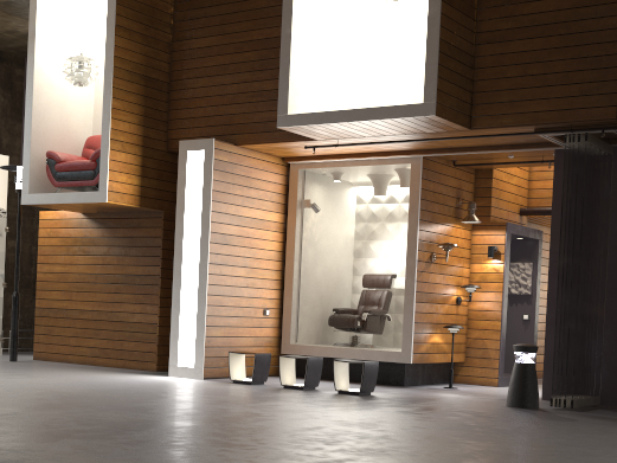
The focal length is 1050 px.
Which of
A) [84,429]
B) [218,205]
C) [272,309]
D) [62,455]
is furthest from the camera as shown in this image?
[272,309]

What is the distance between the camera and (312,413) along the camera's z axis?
31.3ft

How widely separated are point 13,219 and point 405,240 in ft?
22.3

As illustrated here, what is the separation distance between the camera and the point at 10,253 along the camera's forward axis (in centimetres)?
1766

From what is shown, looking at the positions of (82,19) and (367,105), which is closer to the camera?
(367,105)

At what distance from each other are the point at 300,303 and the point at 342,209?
5.90ft

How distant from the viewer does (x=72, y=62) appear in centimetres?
1413

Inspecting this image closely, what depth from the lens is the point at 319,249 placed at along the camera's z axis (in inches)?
603

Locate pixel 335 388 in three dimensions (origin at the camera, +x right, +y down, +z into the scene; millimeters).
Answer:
(317, 1826, 12125)

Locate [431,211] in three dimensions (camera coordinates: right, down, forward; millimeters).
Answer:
(1614, -252, 14140)

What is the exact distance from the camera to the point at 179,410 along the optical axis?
30.2 ft

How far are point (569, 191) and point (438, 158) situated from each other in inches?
111

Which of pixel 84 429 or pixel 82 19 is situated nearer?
pixel 84 429

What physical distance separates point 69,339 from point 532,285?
22.8ft

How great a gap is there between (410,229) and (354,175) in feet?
5.95

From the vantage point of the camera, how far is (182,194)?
1366cm

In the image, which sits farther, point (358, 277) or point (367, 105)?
point (358, 277)

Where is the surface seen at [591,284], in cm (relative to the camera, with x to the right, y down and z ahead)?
(312, 61, 1194)

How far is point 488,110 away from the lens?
1208cm

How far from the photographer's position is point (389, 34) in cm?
1373

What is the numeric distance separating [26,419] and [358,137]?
251 inches

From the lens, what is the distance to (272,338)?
48.0ft

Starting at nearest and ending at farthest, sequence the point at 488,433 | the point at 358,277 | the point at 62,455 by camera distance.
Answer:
the point at 62,455 → the point at 488,433 → the point at 358,277
